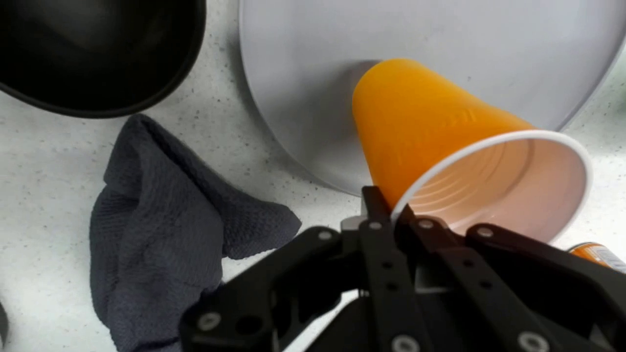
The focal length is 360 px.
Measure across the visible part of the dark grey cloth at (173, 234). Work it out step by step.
Physical size: about 14.4 cm
Edges: (110, 332), (214, 173)
Apparent size = sqrt((214 - 110)^2 + (332 - 173)^2) = 190 px
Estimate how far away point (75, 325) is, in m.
0.36
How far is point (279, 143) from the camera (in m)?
0.26
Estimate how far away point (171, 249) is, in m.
0.25
